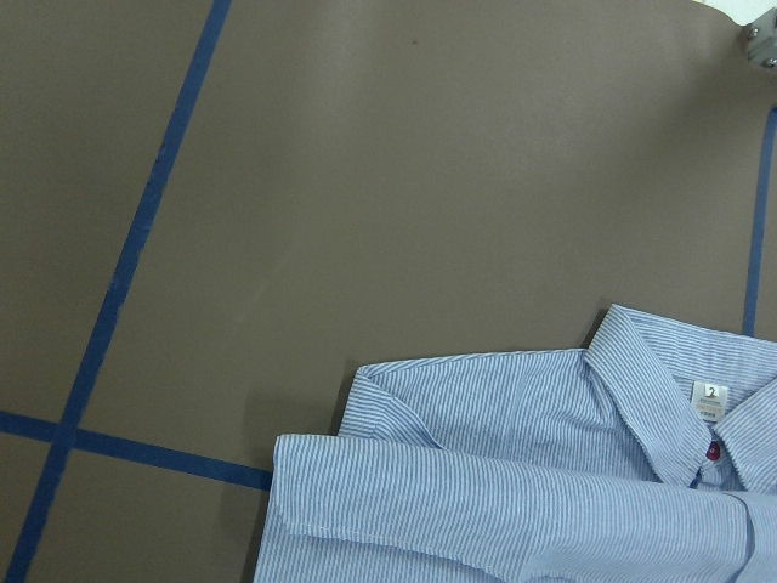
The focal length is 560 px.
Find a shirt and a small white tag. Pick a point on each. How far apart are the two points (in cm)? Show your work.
Shirt: pixel (605, 409), depth: about 34.7 cm
Small white tag: pixel (710, 397), depth: about 37.1 cm
Difference in the image plane: about 7.9 cm
Depth difference = 37.1 - 34.7 = 2.4 cm
Straight-line distance = sqrt(difference in the image plane^2 + depth difference^2) = sqrt(7.9^2 + 2.4^2) = 8.3 cm
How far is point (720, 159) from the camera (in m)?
0.41
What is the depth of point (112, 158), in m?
0.31
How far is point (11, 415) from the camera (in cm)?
28.0
